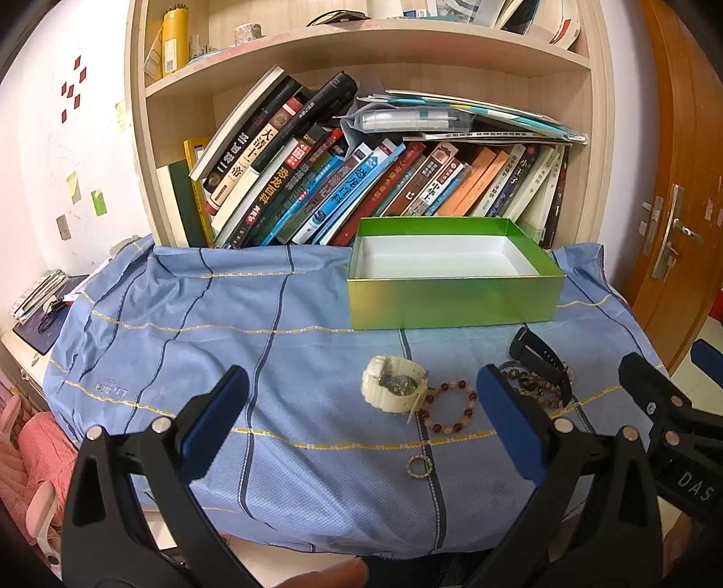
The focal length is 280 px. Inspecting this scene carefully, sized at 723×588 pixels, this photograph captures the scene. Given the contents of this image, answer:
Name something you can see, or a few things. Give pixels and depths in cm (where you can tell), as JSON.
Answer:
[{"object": "blue cloth", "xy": [180, 343], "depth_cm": 32.3}, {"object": "small ring", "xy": [420, 467]}, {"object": "white watch", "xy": [395, 383], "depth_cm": 24.9}, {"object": "red bead bracelet", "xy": [449, 406]}]

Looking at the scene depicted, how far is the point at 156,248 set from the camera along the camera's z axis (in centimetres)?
43.3

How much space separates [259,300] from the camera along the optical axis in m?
0.406

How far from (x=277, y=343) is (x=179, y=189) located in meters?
0.355

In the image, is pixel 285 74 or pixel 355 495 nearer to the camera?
pixel 355 495

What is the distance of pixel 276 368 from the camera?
0.291 metres

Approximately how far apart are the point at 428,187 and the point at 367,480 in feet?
1.381

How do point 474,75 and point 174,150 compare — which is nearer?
point 174,150

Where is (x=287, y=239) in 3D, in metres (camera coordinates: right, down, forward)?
(-0.141, -0.092, 0.512)

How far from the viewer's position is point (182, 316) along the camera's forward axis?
1.249ft

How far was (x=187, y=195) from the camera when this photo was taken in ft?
1.437

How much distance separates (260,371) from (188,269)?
306 mm

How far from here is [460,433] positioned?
215mm

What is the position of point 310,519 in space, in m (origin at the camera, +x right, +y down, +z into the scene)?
(-0.039, 0.179, 0.157)

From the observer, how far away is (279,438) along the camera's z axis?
0.216m

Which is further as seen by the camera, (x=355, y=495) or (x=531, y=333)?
(x=531, y=333)

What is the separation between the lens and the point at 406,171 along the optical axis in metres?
0.427

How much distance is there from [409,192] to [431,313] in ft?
0.740
